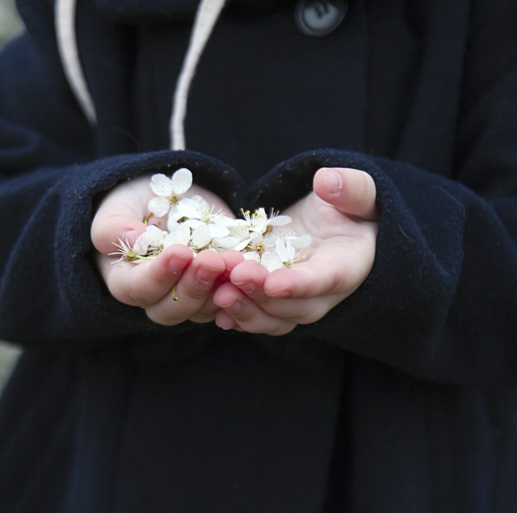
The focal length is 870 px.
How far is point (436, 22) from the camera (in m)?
0.443
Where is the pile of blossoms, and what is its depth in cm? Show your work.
Position in the image: (212, 228)
Endpoints: (146, 219), (308, 243)
Span in the image = sqrt((308 - 146)**2 + (243 - 219)**2) = 164 px
Physical span ~ 7.3 cm
Depth = focal length * physical span / span in the image = 870 * 7.3 / 164 = 38.7 cm
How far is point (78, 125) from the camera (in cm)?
51.4
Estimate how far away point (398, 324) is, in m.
0.388
